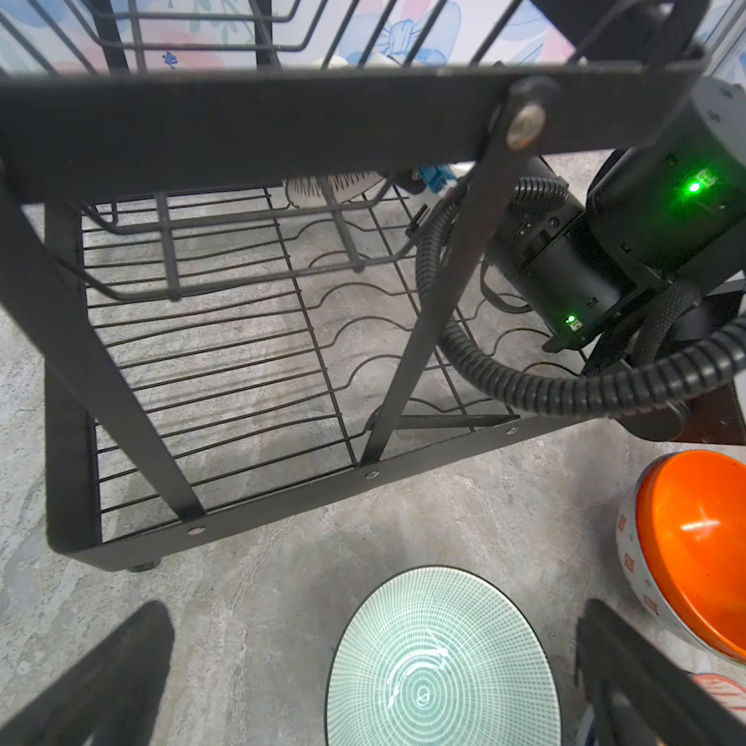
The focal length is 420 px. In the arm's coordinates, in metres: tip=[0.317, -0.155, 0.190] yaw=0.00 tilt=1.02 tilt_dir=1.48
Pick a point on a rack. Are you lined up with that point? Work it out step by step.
Rack: pixel (240, 123)
Going straight down, the gripper lands at: (325, 646)
Error right in the image ≈ -0.031 m
Error up in the image ≈ 0.062 m
Image right, in the arm's axes = (cos(yaw), sin(yaw)) = (cos(0.00), sin(0.00)) = (1.000, 0.000)
Image up, in the arm's axes = (-sin(yaw), cos(yaw)) = (0.000, 1.000)
Move = error right · image right + error up · image up = -0.031 · (1.000, 0.000) + 0.062 · (0.000, 1.000) = (-0.031, 0.062) m
Target = tip + move = (0.317, -0.155) + (-0.031, 0.062) = (0.286, -0.093) m
Length of the move = √((-0.031)² + 0.062²) = 0.069 m
Lined up (within 0.02 m)? 0.069 ≥ 0.02, so no
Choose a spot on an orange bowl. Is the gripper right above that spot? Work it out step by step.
Orange bowl: pixel (730, 555)
Going straight down, the gripper lands at: (325, 646)
Error right in the image ≈ 0.266 m
Error up in the image ≈ 0.047 m
Image right, in the arm's axes = (cos(yaw), sin(yaw)) = (cos(0.00), sin(0.00)) = (1.000, 0.000)
Image up, in the arm's axes = (-sin(yaw), cos(yaw)) = (0.000, 1.000)
Move = error right · image right + error up · image up = 0.266 · (1.000, 0.000) + 0.047 · (0.000, 1.000) = (0.266, 0.047) m
Target = tip + move = (0.317, -0.155) + (0.266, 0.047) = (0.583, -0.108) m
Length of the move = √(0.266² + 0.047²) = 0.270 m
Lined up (within 0.02 m)? 0.270 ≥ 0.02, so no
